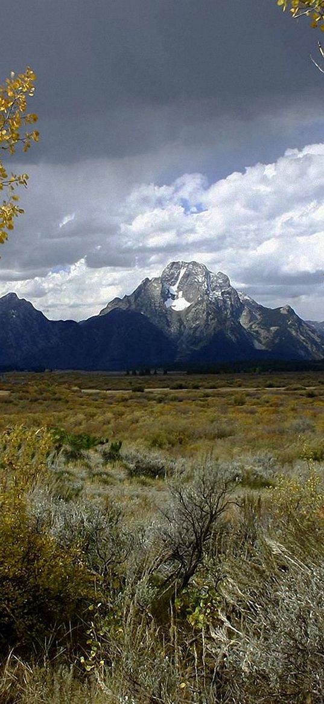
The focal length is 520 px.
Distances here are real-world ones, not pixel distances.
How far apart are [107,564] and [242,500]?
10.7 feet

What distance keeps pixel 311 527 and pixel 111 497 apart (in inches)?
221

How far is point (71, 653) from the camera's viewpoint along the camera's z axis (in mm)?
4191

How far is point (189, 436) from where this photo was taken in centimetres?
2061

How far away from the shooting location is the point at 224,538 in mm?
5730

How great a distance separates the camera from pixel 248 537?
5.75m

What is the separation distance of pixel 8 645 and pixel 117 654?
1207 mm

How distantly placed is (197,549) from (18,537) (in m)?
1.88

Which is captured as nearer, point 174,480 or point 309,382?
point 174,480

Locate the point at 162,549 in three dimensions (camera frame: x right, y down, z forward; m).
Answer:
(0.01, 2.03, 5.33)

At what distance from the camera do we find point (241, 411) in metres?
30.7

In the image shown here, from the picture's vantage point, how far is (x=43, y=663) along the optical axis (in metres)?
3.88

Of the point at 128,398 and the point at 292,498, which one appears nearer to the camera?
the point at 292,498

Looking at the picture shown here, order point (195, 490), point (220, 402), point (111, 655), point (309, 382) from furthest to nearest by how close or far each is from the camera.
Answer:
point (309, 382), point (220, 402), point (195, 490), point (111, 655)

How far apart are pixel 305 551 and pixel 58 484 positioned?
6.43 metres

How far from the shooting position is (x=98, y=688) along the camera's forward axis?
3.21m

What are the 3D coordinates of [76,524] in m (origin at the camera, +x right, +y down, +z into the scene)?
(-0.95, 1.93, 5.81)

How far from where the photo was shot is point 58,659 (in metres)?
3.99

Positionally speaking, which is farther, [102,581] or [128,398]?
[128,398]

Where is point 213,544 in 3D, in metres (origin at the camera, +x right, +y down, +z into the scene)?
(0.55, 2.06, 5.57)

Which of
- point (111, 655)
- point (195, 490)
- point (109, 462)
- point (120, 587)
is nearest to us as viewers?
point (111, 655)

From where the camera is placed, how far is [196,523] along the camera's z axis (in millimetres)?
5727

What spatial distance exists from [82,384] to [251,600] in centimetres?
7032
